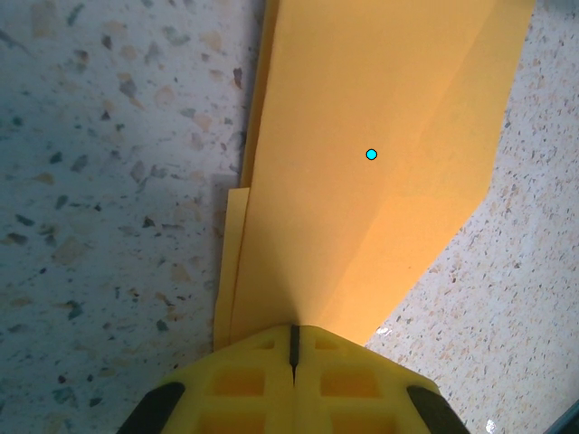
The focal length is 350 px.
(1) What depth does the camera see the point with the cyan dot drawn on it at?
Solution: 3.6 inches.
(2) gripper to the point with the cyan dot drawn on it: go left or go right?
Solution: Right.
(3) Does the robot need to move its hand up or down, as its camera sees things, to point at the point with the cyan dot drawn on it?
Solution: Up.
